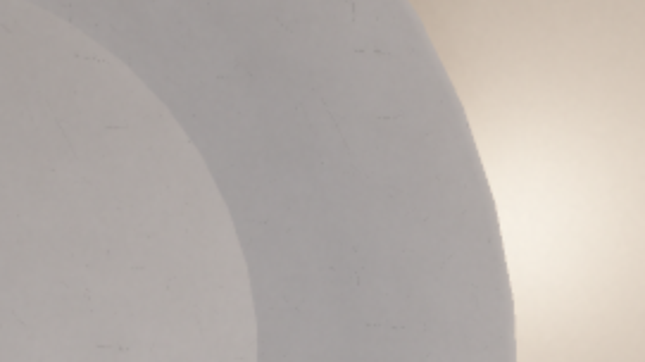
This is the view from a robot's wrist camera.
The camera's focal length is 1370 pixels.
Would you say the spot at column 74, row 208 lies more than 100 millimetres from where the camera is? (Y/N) Y
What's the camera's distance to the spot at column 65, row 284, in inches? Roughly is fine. about 11 inches
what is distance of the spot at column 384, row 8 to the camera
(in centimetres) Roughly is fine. about 31 centimetres
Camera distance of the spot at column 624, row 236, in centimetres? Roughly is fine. about 37 centimetres
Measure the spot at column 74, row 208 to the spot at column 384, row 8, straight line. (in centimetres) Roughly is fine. about 8 centimetres
